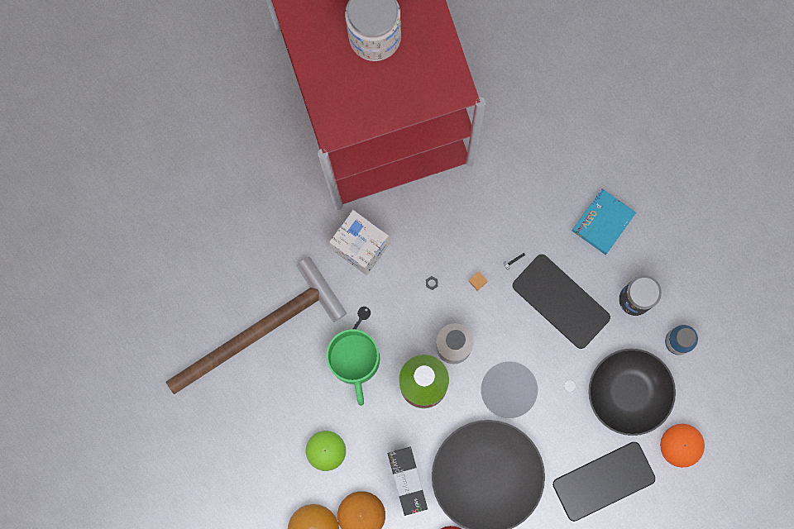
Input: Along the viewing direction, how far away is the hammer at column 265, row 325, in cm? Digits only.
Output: 316
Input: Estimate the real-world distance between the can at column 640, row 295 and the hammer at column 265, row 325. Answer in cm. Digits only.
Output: 60
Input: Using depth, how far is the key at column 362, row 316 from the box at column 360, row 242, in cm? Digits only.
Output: 16
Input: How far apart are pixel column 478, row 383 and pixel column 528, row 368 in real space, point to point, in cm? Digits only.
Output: 8
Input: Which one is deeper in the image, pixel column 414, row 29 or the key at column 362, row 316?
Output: key at column 362, row 316
